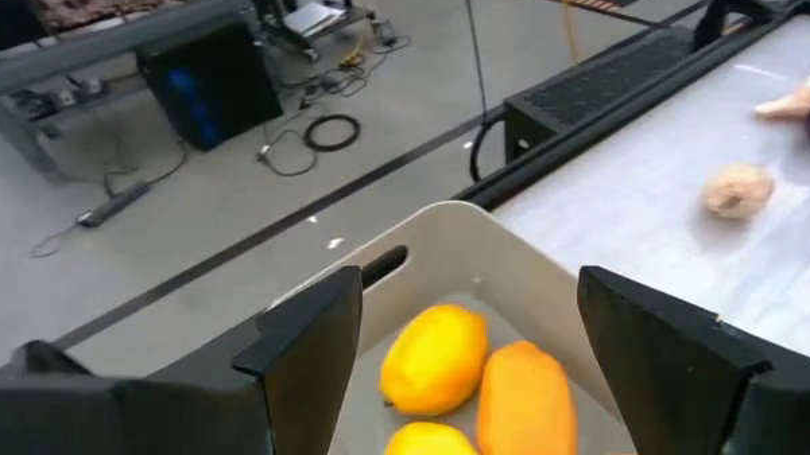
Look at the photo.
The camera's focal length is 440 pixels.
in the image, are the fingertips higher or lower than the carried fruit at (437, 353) higher
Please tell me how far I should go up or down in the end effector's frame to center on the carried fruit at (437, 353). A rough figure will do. 4in down
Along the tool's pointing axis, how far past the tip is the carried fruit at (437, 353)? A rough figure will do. roughly 4in
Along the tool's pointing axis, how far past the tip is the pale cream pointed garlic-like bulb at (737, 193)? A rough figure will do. roughly 8in
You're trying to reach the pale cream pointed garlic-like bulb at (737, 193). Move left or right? right
